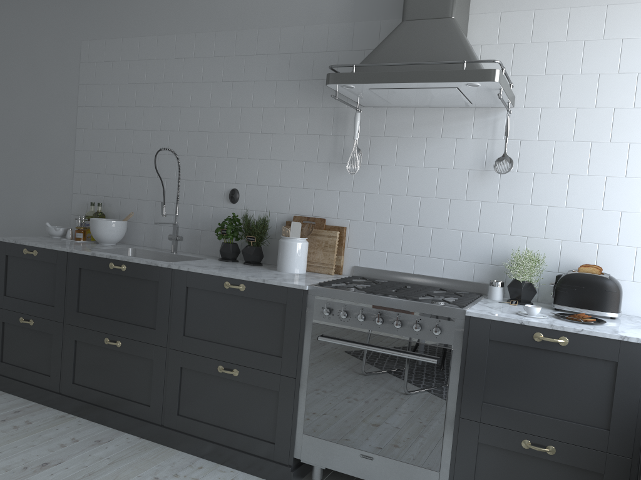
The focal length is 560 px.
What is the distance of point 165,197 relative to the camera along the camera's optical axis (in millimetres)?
3917

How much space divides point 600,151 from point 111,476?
9.57 feet

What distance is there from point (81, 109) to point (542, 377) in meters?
3.72

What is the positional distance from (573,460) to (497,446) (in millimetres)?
296

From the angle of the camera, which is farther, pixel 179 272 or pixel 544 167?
pixel 179 272

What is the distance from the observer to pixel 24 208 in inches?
179

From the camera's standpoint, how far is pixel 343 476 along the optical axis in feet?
9.76

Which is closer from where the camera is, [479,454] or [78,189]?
[479,454]

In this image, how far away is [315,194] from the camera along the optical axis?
341cm

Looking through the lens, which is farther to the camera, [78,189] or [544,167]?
[78,189]

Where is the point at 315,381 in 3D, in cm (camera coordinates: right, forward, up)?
(-2, 275, -70)

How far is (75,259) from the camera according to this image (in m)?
3.45

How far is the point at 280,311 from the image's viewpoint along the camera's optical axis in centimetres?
284

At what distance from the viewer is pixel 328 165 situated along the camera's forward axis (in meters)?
3.37

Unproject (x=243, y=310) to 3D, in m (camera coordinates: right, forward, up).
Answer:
(-0.41, 2.93, -0.37)

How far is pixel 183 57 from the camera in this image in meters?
3.83

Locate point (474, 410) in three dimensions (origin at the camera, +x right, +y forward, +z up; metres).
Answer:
(0.67, 2.42, -0.75)

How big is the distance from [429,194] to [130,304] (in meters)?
1.85

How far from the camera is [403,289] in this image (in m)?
3.14

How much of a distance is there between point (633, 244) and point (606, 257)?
0.44 feet

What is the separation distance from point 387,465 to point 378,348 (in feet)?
1.83

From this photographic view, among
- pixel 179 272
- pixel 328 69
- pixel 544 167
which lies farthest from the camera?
pixel 328 69

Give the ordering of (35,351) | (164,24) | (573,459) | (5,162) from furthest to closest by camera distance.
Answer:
1. (5,162)
2. (164,24)
3. (35,351)
4. (573,459)
